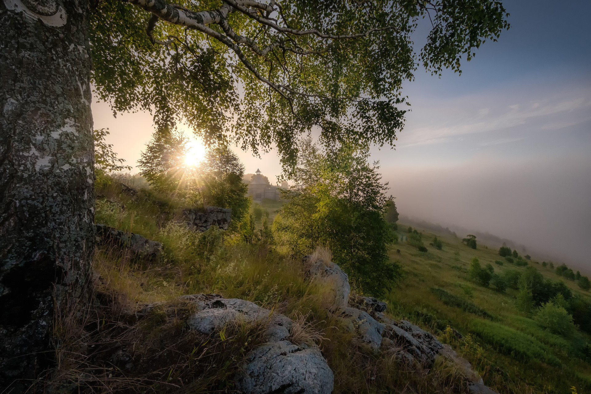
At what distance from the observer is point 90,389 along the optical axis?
146 cm

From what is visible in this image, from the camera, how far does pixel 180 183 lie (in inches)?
645

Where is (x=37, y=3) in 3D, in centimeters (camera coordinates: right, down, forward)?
(-205, -154, 158)

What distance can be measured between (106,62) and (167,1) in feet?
5.68

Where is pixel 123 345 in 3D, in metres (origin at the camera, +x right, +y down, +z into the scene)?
(-1.53, 1.33, 1.77)

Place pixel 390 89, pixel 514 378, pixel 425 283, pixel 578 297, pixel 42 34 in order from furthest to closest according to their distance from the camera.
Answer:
pixel 578 297 > pixel 425 283 > pixel 514 378 > pixel 390 89 > pixel 42 34

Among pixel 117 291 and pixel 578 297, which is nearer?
pixel 117 291

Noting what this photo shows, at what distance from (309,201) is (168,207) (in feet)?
31.2

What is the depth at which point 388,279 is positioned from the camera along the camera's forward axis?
538 inches

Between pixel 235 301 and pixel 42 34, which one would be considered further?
pixel 235 301

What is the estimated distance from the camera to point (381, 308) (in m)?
6.26

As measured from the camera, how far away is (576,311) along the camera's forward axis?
1241 inches

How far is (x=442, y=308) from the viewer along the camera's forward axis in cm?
2406

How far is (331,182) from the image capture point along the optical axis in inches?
557

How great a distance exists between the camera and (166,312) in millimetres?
2170

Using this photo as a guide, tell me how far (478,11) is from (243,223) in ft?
77.8

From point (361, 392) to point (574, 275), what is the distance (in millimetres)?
123842

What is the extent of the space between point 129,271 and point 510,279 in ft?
204

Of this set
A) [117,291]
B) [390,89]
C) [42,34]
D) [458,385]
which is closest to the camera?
[42,34]

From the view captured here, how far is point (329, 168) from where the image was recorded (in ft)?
19.9

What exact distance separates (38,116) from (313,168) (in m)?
16.1

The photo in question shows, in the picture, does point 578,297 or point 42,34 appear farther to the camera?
point 578,297

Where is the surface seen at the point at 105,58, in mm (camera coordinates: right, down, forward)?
(-3819, -2780, 4004)
